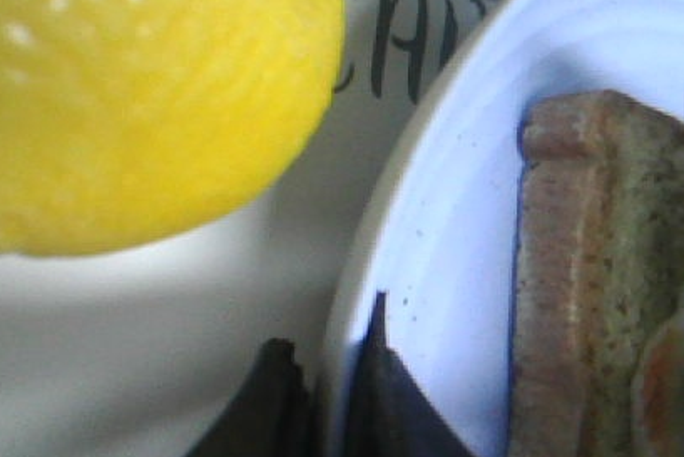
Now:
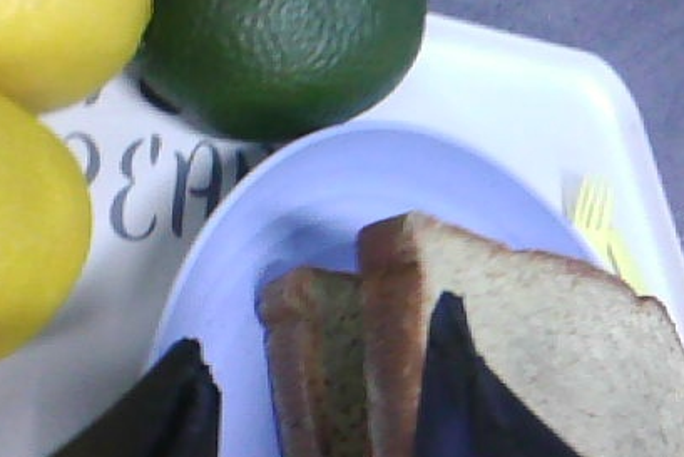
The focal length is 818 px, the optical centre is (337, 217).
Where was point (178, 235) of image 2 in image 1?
[376, 92]
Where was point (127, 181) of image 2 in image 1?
hidden
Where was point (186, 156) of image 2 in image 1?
out of view
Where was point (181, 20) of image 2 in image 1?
out of view
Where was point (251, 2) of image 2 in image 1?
out of view
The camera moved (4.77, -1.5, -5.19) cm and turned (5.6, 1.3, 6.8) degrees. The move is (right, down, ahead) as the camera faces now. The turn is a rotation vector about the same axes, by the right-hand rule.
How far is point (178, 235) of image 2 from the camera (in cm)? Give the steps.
In image 1: (376, 92)
Lens distortion: small
Corrected for the turn = (376, 92) rotated by (-5.6, -1.3, -6.8) degrees = (347, 170)
Disparity in x = 347 - 178 = 169 px
Pixels from centre = 347 - 337 = 10 px
Depth = (focal length * move right - pixels from centre * move ahead) / disparity = (818 * 4.77 - 10 * (-5.19)) / 169 = (3901.86 - (-51.9)) / 169 = 3953.76 / 169 = 23.4 cm
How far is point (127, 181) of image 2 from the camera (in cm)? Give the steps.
In image 1: hidden, so can't triangulate
Depth: about 22.8 cm
